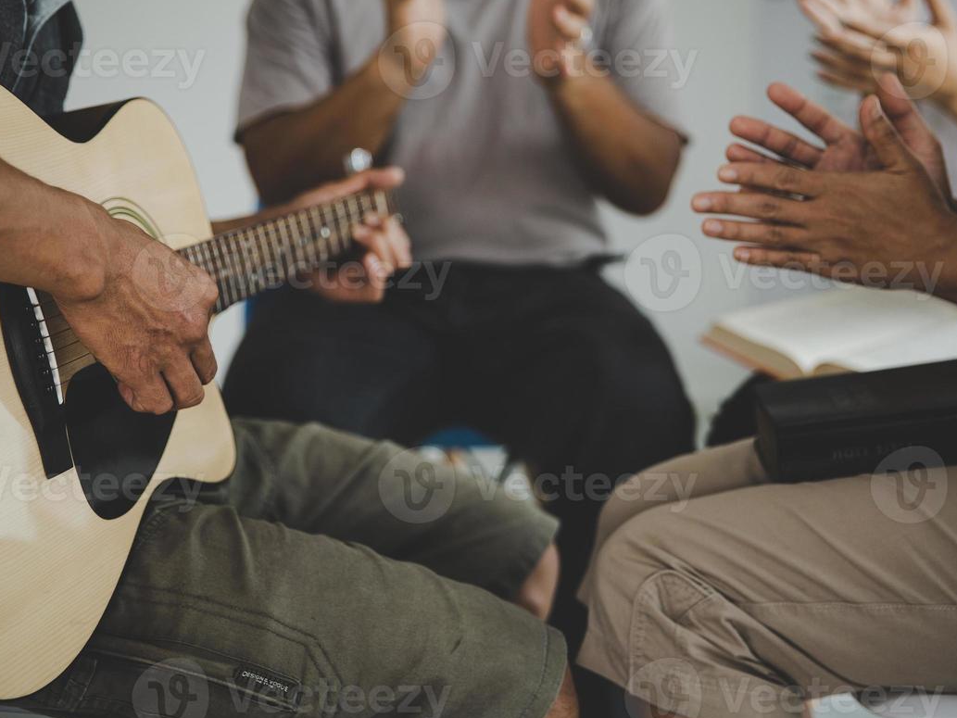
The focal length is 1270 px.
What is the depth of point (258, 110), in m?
1.429
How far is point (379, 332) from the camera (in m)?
1.332
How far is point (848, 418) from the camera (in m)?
0.911
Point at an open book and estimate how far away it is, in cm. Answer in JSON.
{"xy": [858, 332], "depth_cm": 124.9}
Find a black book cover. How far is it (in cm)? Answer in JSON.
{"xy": [912, 414], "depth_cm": 90.8}
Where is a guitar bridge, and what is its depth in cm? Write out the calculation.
Location: (36, 373)
Edges: (13, 285), (61, 473)
Apparent size = √((61 - 13)² + (473 - 285)²) = 194 px
True size ≈ 12.7 cm
Distance from the camera = focal length · true size / apparent size = 1270 · 12.7 / 194 = 83.1 cm
